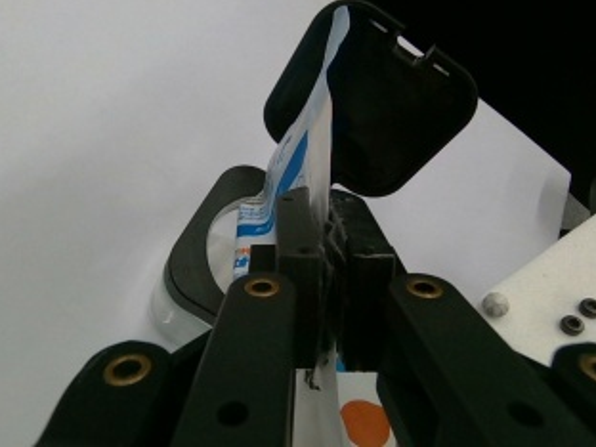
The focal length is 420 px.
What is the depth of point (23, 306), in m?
0.210
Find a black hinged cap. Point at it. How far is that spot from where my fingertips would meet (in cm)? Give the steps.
Where the fingertips would meet: at (312, 225), depth ≈ 11.2 cm
Black hinged cap: at (402, 94), depth ≈ 16.4 cm
Forward = object depth - fingertip depth = 16.4 - 11.2 = 5.2 cm
Right of the fingertips ≈ 4.0 cm
Down from the fingertips ≈ -5.1 cm
Total distance = √(forward² + right² + down²) = √(5.2² + 4.0² + (-5.1)²) = 8.3 cm
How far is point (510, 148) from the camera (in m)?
0.434
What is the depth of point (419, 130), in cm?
16.9
